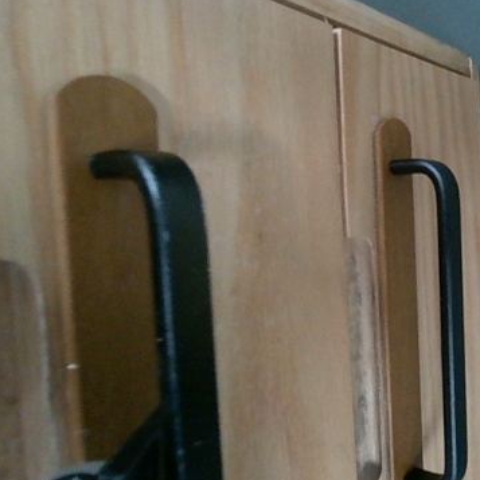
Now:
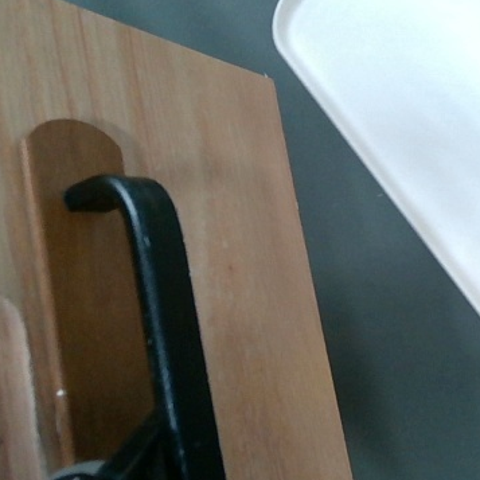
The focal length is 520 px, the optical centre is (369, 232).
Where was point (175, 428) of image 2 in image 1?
on the gripper
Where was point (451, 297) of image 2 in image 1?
out of view
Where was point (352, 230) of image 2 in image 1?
out of view
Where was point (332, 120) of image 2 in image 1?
out of view
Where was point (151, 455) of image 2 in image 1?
on the gripper
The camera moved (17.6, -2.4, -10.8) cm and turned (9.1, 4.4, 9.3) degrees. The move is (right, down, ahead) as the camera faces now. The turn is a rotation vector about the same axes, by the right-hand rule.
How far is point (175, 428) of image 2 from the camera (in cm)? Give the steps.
Match in image 1: it moves with the camera, so can't triangulate
Estimated depth ≈ 11.6 cm
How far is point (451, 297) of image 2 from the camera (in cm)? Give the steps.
Match in image 1: out of view, so can't triangulate
Estimated depth ≈ 37.7 cm
